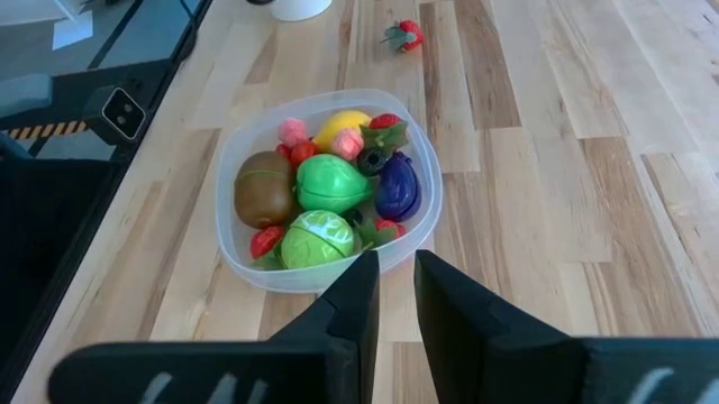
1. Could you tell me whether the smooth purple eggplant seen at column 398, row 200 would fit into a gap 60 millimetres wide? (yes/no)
Yes.
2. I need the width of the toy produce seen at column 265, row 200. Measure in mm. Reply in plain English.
The real width of the toy produce seen at column 265, row 200 is roughly 45 millimetres.
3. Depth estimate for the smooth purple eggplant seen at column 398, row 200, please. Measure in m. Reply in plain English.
The estimated depth of the smooth purple eggplant seen at column 398, row 200 from the camera is 0.278 metres.
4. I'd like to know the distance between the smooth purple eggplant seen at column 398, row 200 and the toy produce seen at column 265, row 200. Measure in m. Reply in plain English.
The distance separating the smooth purple eggplant seen at column 398, row 200 and the toy produce seen at column 265, row 200 is roughly 0.102 metres.
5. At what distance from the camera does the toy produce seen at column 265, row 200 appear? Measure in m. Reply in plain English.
From the lens, the toy produce seen at column 265, row 200 is about 0.284 metres away.
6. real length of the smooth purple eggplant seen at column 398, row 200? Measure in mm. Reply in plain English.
The longest visible dimension of the smooth purple eggplant seen at column 398, row 200 is 55 millimetres.
